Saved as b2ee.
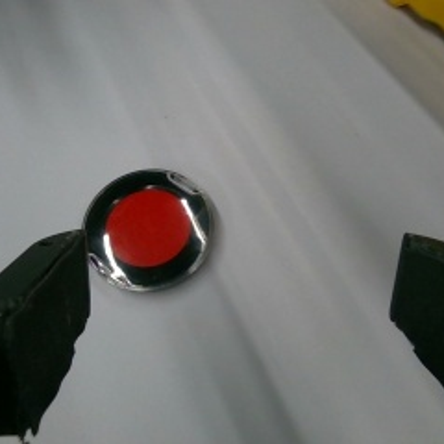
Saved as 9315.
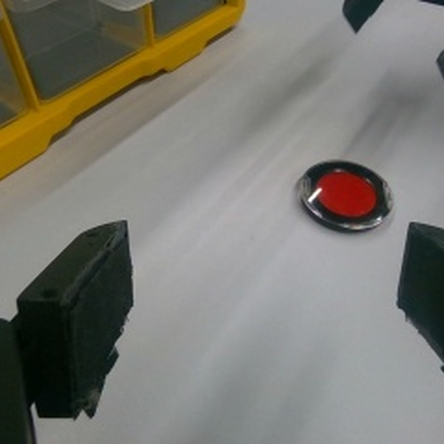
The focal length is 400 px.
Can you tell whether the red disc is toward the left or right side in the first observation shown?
left
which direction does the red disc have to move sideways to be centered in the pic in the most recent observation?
left
